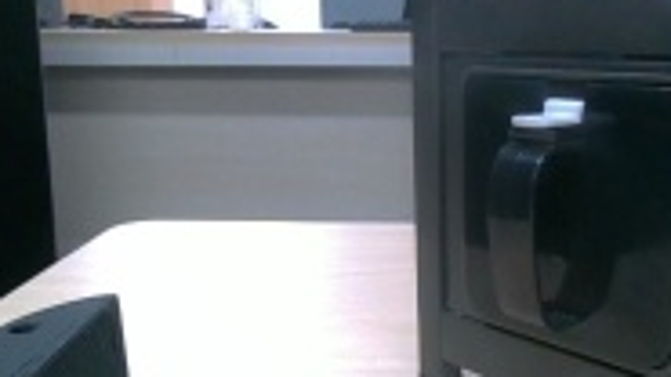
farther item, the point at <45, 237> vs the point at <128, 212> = The point at <128, 212>.
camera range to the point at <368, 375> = 0.22 m.
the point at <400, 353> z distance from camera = 0.24 m.
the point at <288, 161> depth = 1.67 m.
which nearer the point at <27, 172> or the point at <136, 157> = The point at <27, 172>.
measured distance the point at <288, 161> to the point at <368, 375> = 1.46 m.
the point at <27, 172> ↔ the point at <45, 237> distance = 0.11 m.
